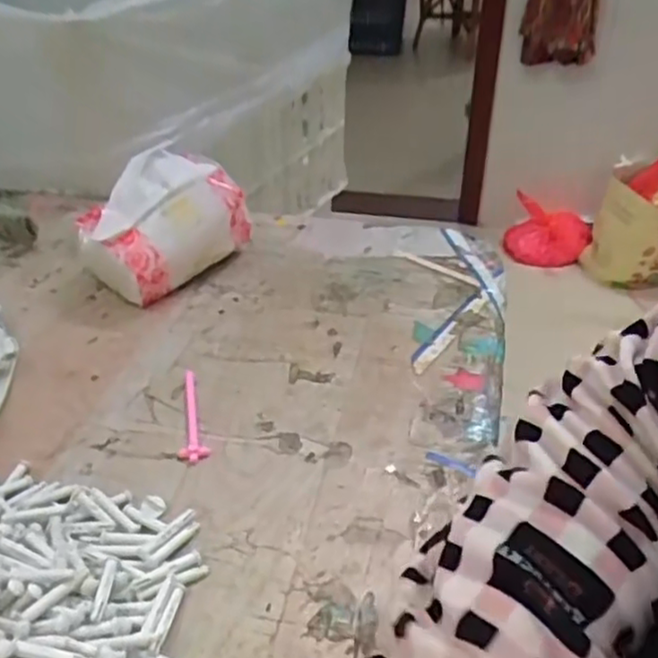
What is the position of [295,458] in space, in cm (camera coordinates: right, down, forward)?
(-2.2, 8.6, 44.0)

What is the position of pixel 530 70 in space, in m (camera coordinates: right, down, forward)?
(0.688, -0.884, 2.275)

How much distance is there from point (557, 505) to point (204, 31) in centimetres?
79.8

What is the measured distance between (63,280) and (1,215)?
11.7 centimetres

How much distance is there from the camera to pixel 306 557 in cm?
37.9

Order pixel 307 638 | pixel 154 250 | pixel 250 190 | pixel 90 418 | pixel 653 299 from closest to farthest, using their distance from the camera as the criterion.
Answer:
pixel 307 638, pixel 90 418, pixel 154 250, pixel 250 190, pixel 653 299

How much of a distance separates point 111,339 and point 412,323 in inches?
9.92

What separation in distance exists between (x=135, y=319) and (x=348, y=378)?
7.87 inches

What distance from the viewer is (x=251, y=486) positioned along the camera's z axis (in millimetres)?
424

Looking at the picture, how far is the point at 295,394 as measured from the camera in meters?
0.491

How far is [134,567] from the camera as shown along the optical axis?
0.371 m

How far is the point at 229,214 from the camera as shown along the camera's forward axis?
60.7 centimetres

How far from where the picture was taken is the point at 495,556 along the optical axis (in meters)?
0.259

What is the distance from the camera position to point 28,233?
675mm

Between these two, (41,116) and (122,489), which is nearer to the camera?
(122,489)

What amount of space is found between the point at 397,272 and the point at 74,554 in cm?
37.2

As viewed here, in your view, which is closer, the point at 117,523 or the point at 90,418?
the point at 117,523

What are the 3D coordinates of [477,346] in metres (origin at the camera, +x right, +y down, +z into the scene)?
(0.118, 0.014, 0.528)

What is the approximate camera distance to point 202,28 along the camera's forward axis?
0.863 metres

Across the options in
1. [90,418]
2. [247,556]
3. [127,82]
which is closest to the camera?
[247,556]

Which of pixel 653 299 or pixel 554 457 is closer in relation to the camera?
pixel 554 457

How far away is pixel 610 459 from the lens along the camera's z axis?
0.906 ft

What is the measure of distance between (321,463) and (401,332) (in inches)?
6.09
